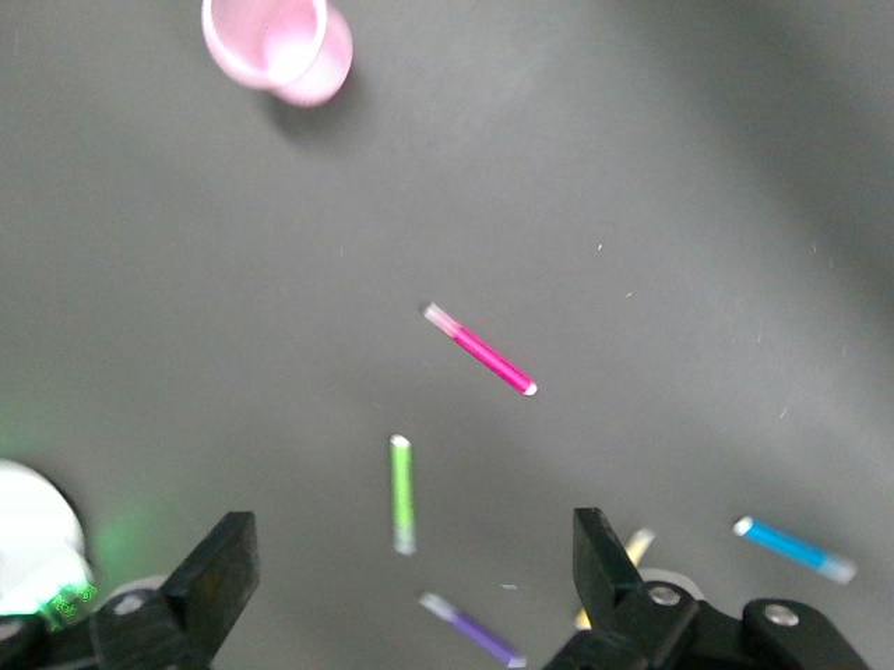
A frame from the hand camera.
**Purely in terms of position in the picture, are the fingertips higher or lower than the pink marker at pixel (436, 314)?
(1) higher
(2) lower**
2

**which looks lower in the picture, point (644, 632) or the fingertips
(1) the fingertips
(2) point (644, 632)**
2

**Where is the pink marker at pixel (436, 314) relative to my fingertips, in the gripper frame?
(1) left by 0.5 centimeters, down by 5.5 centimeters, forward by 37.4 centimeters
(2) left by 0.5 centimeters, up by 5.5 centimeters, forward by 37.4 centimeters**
2

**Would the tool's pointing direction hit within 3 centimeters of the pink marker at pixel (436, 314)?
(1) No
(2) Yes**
1

